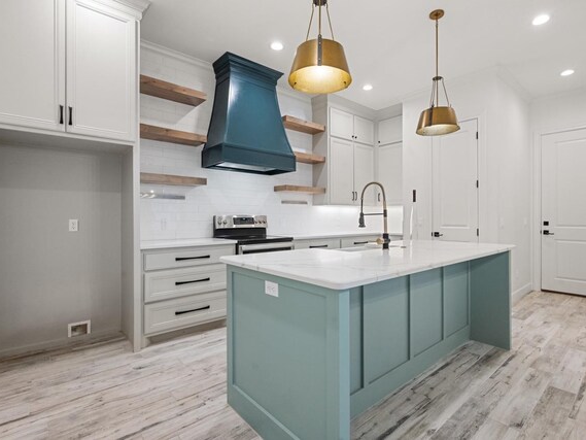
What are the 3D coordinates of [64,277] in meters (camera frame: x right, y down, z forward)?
(-2.02, 0.51, 3.03)

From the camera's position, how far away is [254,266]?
172 centimetres

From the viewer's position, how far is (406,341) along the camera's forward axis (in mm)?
2193

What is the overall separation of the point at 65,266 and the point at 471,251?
3.39 meters

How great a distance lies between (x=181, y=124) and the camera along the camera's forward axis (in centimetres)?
378

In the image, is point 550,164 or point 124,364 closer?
point 124,364

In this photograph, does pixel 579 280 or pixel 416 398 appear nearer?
pixel 416 398

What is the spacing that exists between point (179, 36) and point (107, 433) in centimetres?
334

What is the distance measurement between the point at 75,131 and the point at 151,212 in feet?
3.81

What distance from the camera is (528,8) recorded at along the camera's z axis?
9.05 feet

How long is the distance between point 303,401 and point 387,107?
15.7 feet

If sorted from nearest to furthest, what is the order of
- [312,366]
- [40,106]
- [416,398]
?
[312,366], [416,398], [40,106]

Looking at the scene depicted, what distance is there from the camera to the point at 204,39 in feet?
11.1

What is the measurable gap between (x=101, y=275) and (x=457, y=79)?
466 centimetres

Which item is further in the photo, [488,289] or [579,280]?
[579,280]

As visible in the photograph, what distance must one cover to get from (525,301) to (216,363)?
13.2 ft

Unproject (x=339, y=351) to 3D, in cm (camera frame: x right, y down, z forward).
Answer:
(19, 54, 134)

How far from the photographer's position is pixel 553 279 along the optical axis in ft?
15.3

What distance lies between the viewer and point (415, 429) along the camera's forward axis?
5.83 feet

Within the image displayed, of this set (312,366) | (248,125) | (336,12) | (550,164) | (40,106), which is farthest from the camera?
(550,164)

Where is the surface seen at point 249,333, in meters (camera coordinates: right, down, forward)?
(-0.24, 0.63, 1.86)

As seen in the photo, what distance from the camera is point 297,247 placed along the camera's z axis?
4.00 metres

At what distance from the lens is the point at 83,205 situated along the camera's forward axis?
3.11 metres
